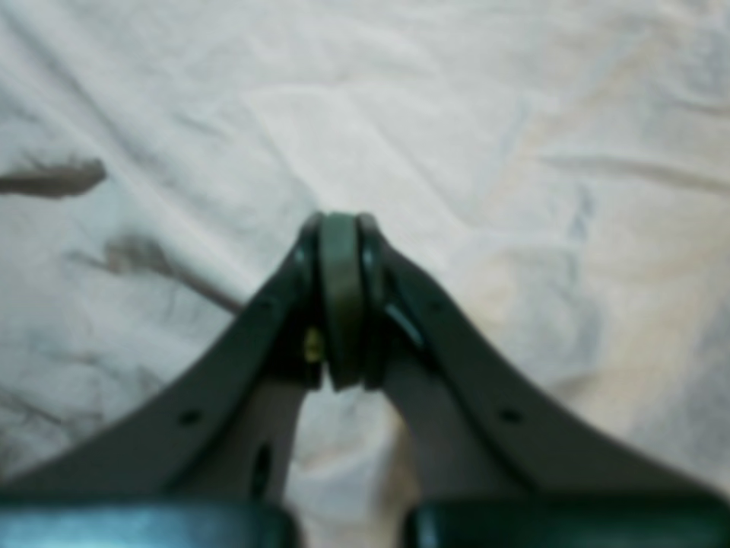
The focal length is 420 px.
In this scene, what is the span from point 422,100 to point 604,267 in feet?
0.30

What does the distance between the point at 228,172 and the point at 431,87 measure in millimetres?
90

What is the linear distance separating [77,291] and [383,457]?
0.15 meters

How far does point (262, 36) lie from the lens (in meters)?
0.18

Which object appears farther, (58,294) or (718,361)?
(58,294)

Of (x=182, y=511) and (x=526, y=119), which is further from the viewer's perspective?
(x=526, y=119)

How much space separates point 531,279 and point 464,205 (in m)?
0.04

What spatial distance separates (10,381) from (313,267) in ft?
0.59

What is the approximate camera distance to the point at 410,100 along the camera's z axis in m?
0.17

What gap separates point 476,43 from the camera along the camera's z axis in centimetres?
16.2

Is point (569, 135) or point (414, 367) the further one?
point (569, 135)

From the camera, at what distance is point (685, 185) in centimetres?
13.9

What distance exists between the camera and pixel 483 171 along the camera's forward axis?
157 millimetres

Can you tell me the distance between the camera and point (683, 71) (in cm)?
14.4

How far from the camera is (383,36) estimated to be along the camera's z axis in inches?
6.71

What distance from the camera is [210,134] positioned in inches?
7.08

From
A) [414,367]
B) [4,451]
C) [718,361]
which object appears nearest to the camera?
[414,367]

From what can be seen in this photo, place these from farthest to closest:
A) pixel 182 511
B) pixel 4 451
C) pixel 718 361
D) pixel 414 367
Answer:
pixel 4 451 > pixel 718 361 > pixel 414 367 > pixel 182 511

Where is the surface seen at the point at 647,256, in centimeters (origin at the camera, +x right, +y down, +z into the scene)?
(9.2, -0.6, 13.8)

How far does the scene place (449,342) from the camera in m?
0.07

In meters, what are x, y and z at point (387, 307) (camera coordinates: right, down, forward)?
(0.005, 0.007, 0.092)

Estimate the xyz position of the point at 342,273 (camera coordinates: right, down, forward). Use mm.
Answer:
(-5, 0, 94)

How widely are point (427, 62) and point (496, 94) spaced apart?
0.03 metres
